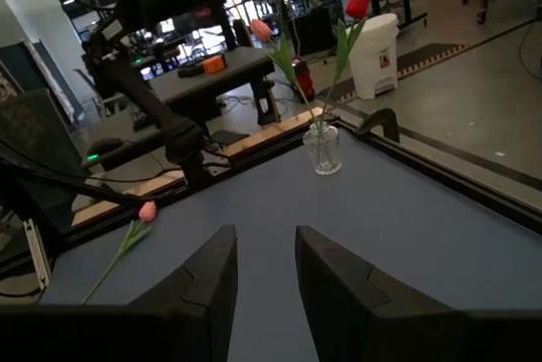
> Tell me the actual length of the vase at column 320, row 139.
9.8 cm
> In the real world, how wide is the vase at column 320, row 139?
6.0 cm
> What is the distance between the camera and the red tulip at column 260, row 29?
63.7 cm
